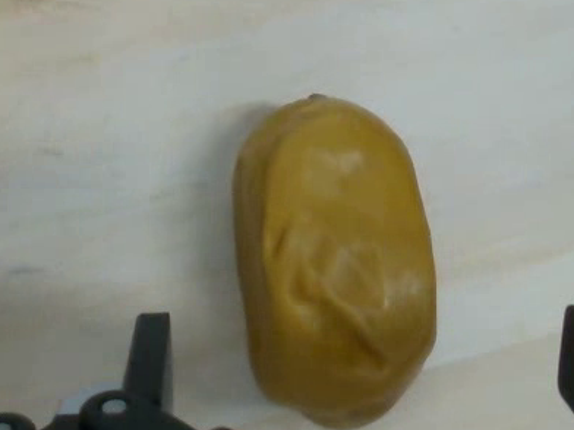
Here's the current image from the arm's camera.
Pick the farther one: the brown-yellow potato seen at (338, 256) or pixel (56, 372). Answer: Pixel (56, 372)
